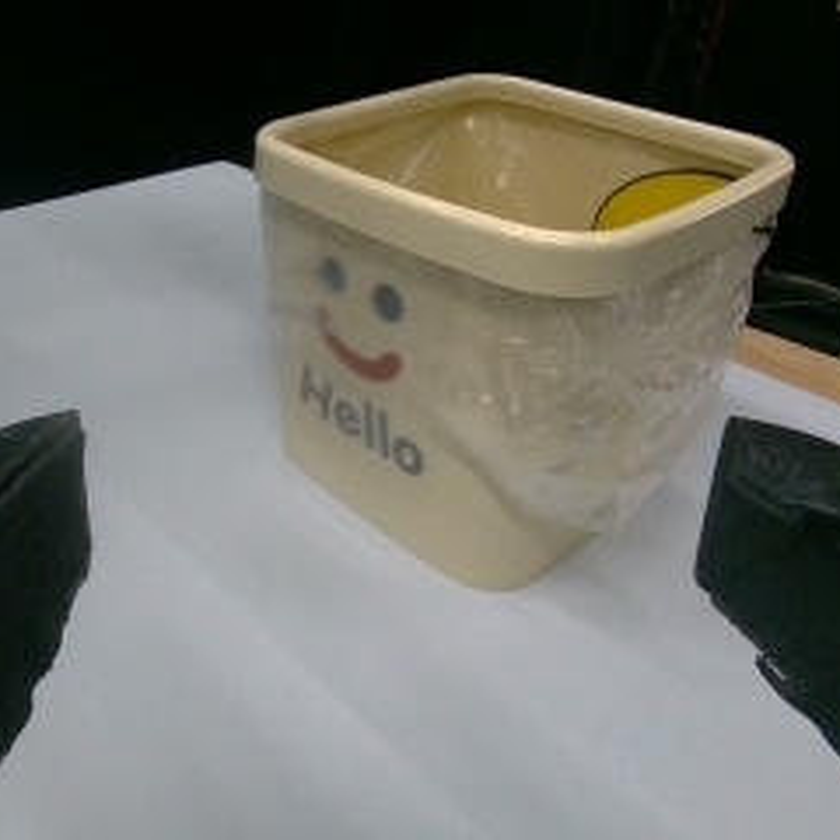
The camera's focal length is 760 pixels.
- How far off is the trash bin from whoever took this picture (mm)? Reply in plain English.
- The trash bin lies at roughly 300 millimetres from the camera.
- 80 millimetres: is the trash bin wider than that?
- Yep.
